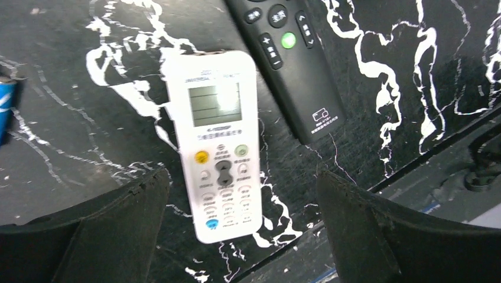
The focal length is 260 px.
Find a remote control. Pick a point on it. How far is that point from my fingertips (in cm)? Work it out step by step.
Where the fingertips would meet: pixel (241, 174), depth: about 14.9 cm
Remote control: pixel (273, 23), depth: about 14.3 cm
Ahead = object depth - fingertip depth = 14.3 - 14.9 = -0.6 cm
Right of the fingertips: about 1.8 cm
Down from the fingertips: about -8.5 cm
Total distance = sqrt(ahead^2 + right^2 + down^2) = sqrt((-0.6)^2 + 1.8^2 + (-8.5)^2) = 8.7 cm
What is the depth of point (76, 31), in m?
0.134
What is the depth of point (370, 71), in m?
0.188
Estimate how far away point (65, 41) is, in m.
0.135
